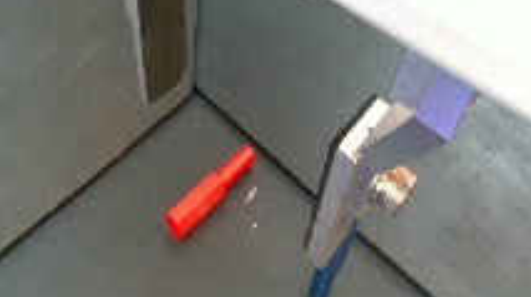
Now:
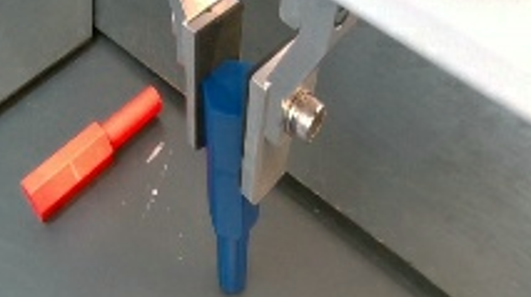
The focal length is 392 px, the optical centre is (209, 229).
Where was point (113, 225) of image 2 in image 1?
[228, 248]
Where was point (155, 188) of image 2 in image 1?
[255, 222]
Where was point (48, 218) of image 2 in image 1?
[182, 239]
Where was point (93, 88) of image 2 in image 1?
[198, 138]
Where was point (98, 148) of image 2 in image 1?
[216, 192]
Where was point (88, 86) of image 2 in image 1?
[193, 135]
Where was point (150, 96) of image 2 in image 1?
[247, 152]
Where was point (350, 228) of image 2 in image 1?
[388, 263]
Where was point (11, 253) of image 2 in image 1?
[159, 262]
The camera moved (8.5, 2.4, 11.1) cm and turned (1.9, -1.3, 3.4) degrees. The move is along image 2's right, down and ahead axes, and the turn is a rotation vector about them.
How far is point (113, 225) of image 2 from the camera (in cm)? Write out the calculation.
In image 1: (228, 248)
Lens distortion: small
Without the rotation = (228, 248) rotated by (-1.9, 1.3, -3.4) degrees = (238, 260)
Disparity in x = 238 - 113 = 125 px
Pixels from centre = 238 - 209 = 29 px
Depth = (focal length · move right - pixels from centre · move ahead) / disparity = (392 · 8.5 - 29 · 11.1) / 125 = (3332 - 321.9) / 125 = 3010.1 / 125 = 24.1 cm
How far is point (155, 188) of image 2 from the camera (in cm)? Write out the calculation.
In image 1: (255, 222)
Lens distortion: small, but non-square pixels can throw off triangulation
Depth ≈ 25.2 cm
